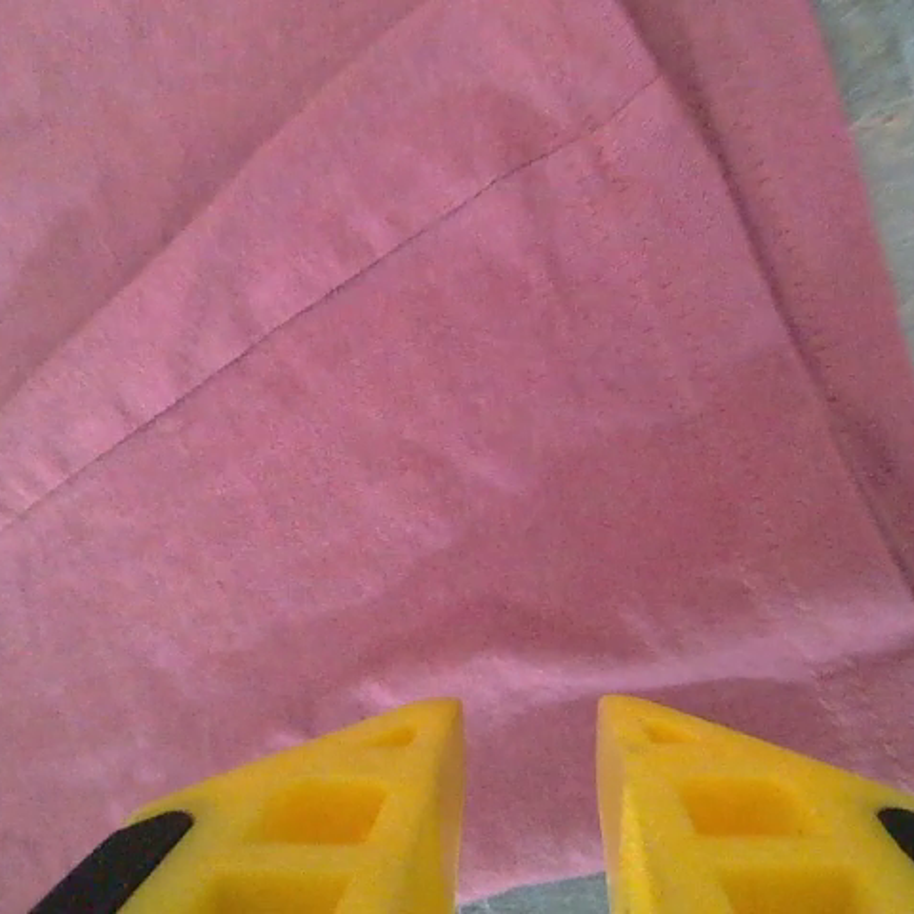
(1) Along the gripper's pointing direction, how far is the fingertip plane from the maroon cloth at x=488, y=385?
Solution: 0.066 meters
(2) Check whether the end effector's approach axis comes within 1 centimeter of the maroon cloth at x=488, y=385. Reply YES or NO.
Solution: NO
